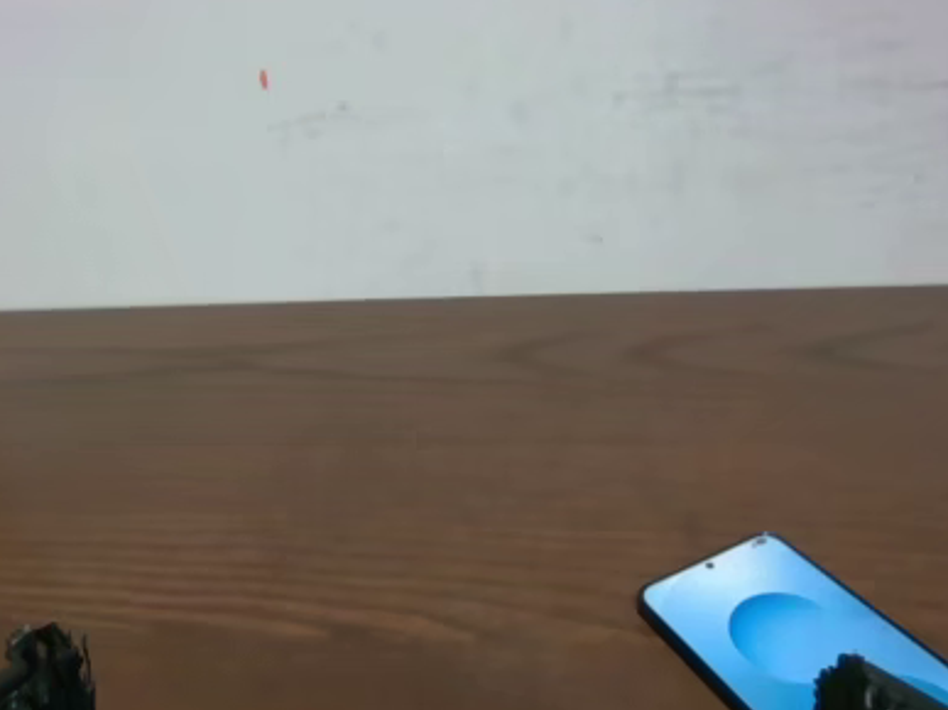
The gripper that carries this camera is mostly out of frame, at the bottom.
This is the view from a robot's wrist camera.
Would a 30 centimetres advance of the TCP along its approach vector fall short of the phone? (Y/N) N
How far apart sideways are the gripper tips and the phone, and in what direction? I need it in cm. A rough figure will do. 12 centimetres right
